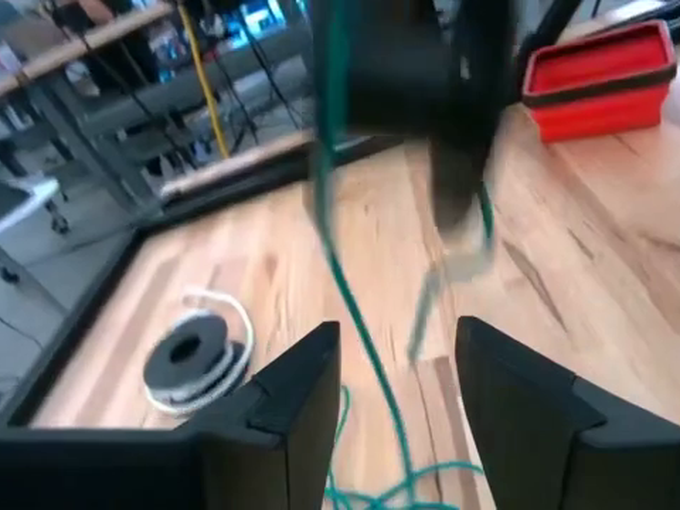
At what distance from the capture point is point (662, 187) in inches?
12.44

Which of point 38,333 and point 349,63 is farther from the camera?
point 38,333

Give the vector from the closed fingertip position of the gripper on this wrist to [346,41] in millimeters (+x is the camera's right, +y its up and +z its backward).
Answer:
(-14, 77, -13)

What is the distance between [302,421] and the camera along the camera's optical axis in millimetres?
62

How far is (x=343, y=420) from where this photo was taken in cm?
27.2

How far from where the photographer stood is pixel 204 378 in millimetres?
316

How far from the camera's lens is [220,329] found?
1.110 feet

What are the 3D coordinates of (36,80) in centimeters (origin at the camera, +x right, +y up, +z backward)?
(-136.6, 78.7, -211.9)

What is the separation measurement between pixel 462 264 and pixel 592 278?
9.0cm

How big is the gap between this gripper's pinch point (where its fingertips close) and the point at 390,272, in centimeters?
25.7

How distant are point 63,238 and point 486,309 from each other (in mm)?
3610

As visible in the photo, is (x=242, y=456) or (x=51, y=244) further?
(x=51, y=244)

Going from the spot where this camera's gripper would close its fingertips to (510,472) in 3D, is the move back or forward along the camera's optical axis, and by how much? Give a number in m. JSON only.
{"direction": "back", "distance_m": 0.033}

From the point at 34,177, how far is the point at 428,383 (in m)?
3.622

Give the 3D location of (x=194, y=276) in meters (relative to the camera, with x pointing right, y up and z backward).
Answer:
(-0.152, -0.023, -0.488)

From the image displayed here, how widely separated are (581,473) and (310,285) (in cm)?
34.3

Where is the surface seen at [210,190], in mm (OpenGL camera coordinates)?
(-174, 87, -627)

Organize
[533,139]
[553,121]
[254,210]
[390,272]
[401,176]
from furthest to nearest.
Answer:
[254,210] → [401,176] → [533,139] → [553,121] → [390,272]

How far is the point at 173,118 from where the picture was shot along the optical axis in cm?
250.0

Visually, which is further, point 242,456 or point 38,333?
point 38,333

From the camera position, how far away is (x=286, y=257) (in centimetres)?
44.5

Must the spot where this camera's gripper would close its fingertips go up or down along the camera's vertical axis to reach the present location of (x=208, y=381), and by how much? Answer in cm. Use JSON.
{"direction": "down", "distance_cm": 6.7}

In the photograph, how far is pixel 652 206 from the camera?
30.5 cm

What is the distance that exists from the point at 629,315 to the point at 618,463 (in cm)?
24.1

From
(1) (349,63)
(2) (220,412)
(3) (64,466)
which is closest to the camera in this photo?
(3) (64,466)

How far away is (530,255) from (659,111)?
178 millimetres

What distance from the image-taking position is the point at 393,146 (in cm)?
54.1
